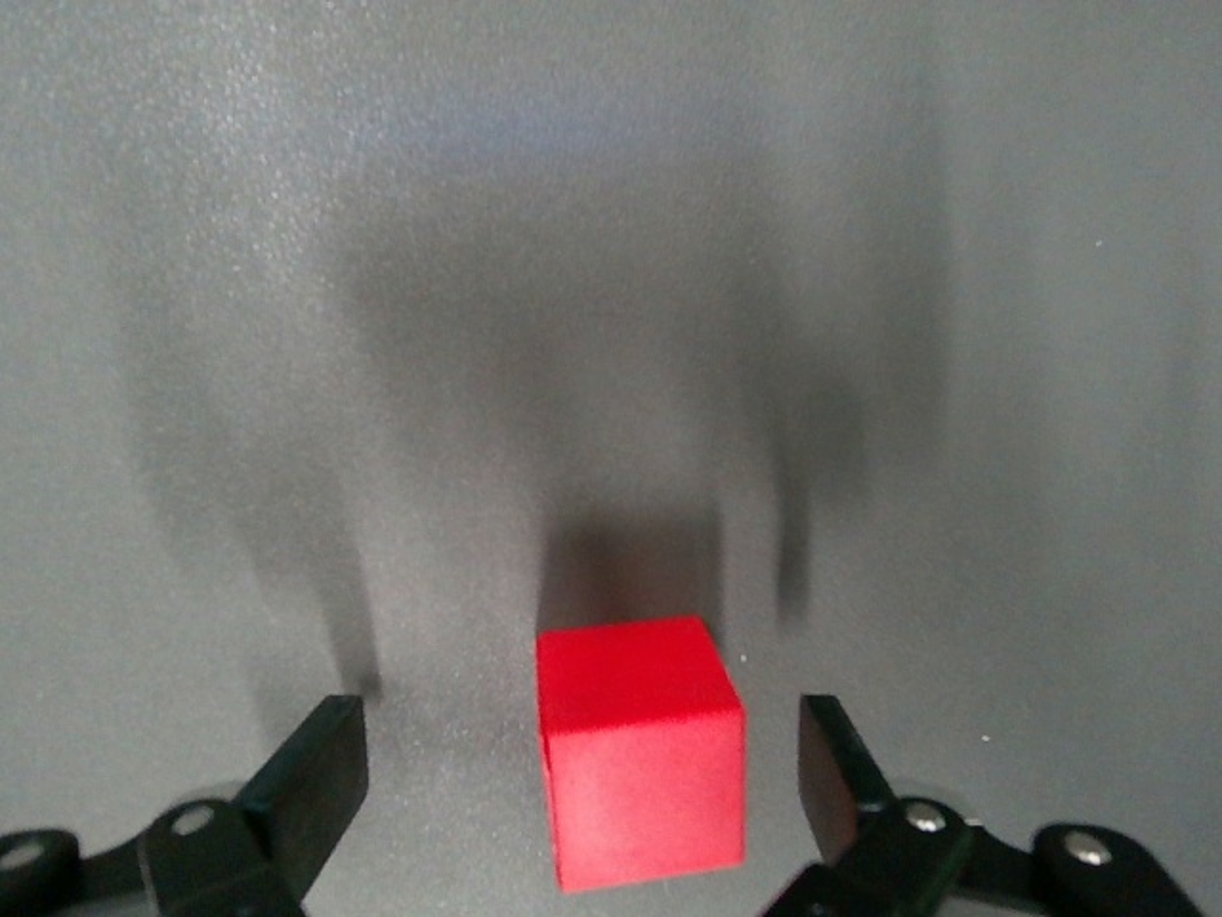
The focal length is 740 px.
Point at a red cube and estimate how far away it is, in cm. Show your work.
Location: (642, 717)
Edge pixels: (630, 622), (659, 877)
Size in the image = √((659 − 630)² + (877 − 622)²) = 257 px
Real size ≈ 4.8 cm
Depth = focal length × real size ÷ size in the image = 740 × 4.8 ÷ 257 = 13.8 cm
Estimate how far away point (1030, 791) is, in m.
0.191
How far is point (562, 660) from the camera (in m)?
0.148
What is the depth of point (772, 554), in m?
0.161
